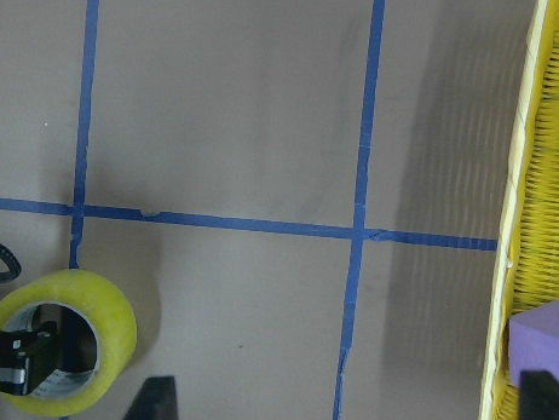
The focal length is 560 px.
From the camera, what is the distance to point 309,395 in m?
0.504

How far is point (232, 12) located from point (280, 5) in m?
0.041

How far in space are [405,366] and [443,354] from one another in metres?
0.035

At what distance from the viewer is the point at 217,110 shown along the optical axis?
1.582ft

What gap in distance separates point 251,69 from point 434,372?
31.0 cm

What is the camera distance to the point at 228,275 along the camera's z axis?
49.7 cm

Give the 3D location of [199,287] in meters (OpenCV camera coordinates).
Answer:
(-0.070, 0.068, 0.499)

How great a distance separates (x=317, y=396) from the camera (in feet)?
1.652

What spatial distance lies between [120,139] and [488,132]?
0.317m

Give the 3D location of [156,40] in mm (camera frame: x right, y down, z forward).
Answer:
(-105, -145, 478)

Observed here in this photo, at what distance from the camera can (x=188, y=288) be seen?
0.500m

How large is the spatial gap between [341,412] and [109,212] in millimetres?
270

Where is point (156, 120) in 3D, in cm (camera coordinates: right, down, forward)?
(-10.6, -7.7, 48.5)

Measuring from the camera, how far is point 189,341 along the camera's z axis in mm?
504

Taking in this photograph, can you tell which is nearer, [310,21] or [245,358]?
[310,21]

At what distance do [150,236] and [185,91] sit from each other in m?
0.130

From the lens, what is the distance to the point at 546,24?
0.415 metres

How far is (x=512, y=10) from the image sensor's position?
46.3 cm

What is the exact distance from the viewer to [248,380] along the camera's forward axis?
505mm

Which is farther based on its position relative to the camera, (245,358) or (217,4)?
(245,358)
